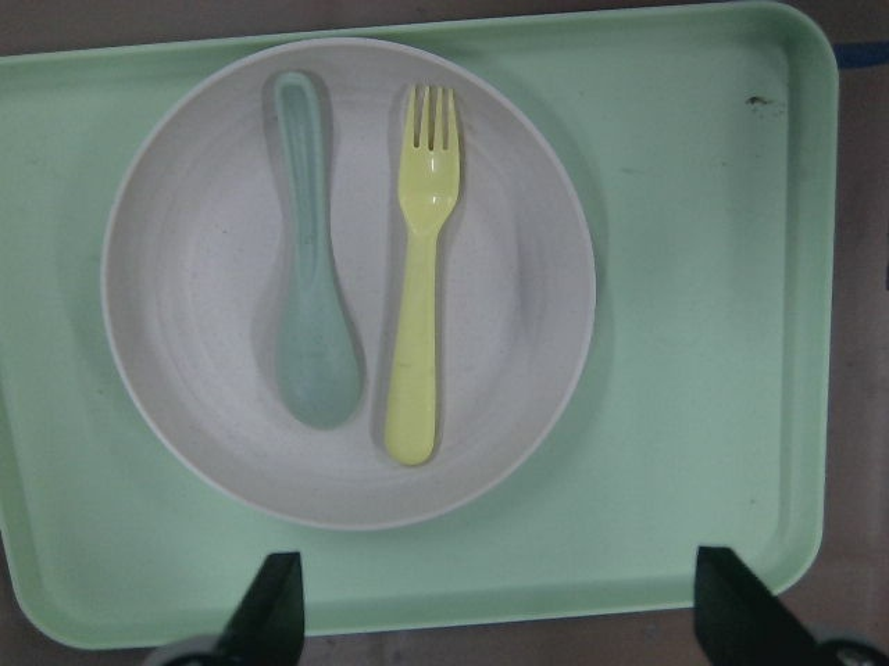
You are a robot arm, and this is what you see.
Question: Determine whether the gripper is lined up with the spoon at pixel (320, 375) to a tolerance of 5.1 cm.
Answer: No.

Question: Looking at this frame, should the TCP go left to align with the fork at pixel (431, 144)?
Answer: Yes.

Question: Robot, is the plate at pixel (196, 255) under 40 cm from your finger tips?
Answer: Yes.

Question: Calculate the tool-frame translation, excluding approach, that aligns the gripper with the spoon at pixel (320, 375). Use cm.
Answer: 7.0 cm to the left, then 2.6 cm up.

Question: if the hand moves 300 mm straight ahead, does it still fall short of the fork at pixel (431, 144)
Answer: No.

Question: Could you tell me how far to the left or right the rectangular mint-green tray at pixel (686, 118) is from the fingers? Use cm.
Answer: 9.0 cm to the right.

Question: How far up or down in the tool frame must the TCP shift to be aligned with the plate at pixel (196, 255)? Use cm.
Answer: 7.9 cm up.

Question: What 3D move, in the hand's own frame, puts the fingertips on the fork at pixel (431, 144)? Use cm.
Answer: 2.0 cm to the left, then 12.5 cm up, then 12.3 cm forward.

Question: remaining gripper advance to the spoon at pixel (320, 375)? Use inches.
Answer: ~5.1 in.

